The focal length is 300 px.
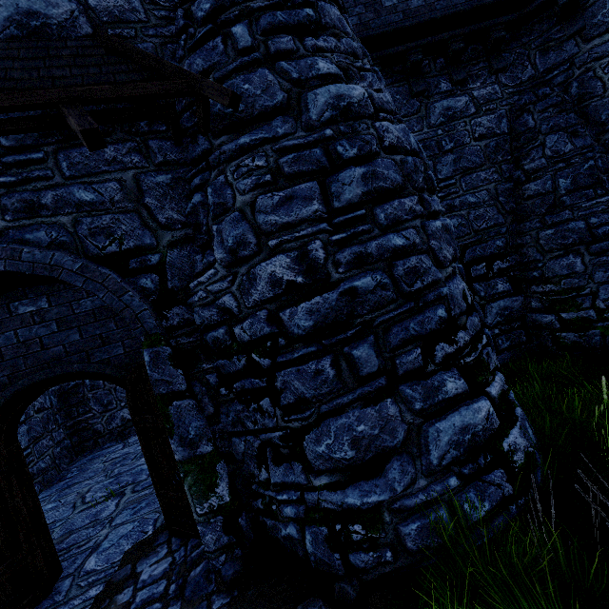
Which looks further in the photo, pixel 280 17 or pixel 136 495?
pixel 136 495

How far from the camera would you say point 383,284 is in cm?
349

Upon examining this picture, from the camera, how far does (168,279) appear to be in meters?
3.86

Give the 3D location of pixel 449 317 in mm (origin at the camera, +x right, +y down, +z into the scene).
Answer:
(1820, 161, 3818)

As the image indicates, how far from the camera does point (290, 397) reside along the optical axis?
3438 mm

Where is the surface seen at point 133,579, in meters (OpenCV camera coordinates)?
(-2.22, 3.57, 3.96)

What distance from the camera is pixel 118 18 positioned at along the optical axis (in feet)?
12.7

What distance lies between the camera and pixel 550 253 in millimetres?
6684

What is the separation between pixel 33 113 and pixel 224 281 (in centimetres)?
295

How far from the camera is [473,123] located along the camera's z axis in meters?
7.32

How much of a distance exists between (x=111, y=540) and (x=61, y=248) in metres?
4.69

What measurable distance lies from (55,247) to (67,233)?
206 millimetres

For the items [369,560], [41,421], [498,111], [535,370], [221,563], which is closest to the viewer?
[369,560]

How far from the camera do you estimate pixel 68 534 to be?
5508 mm

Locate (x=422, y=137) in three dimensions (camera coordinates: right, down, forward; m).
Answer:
(2.81, -4.00, 7.29)

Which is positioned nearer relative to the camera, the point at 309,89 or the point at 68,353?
the point at 309,89

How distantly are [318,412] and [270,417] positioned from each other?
0.60 metres

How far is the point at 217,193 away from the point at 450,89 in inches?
272

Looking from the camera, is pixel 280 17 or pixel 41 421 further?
pixel 41 421

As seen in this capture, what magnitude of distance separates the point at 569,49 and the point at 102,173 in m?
9.87

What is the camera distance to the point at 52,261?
344 centimetres

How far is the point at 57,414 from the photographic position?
956cm

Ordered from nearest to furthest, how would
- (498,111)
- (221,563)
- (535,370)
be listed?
(221,563)
(535,370)
(498,111)
